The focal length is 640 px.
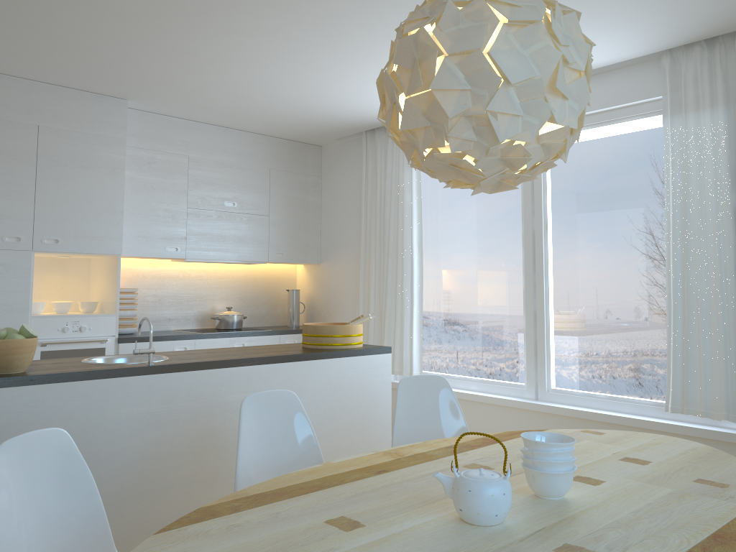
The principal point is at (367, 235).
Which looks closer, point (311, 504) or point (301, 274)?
point (311, 504)

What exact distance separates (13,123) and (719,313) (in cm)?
444

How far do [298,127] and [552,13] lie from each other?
399 cm

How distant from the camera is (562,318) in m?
4.31

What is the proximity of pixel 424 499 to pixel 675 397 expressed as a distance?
95.0 inches

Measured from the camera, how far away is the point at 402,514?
1.61 m

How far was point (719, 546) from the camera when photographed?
1415mm

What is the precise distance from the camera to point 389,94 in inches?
72.7

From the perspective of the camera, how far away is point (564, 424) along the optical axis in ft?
13.6

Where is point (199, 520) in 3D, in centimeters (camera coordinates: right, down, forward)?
(-42, 70, 157)

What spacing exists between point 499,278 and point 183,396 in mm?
2560

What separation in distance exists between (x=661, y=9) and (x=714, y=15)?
0.31 m

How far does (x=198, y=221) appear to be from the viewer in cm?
528

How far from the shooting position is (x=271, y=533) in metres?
1.48

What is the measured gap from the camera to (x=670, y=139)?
370cm

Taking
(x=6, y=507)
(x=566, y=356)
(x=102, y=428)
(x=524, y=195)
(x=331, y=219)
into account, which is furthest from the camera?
(x=331, y=219)

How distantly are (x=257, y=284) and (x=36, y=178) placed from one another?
232 centimetres

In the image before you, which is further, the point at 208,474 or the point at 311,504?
the point at 208,474

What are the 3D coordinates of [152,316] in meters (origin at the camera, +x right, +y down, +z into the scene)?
(-1.82, 0.68, 5.36)

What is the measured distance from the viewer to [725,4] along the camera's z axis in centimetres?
313

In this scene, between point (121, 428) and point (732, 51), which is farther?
point (732, 51)

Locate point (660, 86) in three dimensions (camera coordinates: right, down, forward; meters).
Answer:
(1.76, -0.90, 3.83)

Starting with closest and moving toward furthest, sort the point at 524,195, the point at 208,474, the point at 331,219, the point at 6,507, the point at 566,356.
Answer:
the point at 6,507 → the point at 208,474 → the point at 566,356 → the point at 524,195 → the point at 331,219
